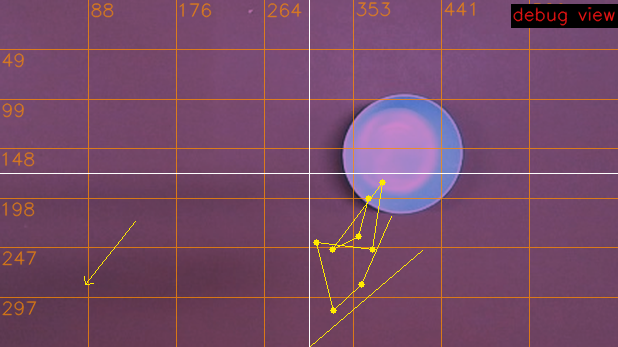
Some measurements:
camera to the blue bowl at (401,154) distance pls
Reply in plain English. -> It's 58.8cm away.
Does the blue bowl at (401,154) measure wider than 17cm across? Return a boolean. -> false
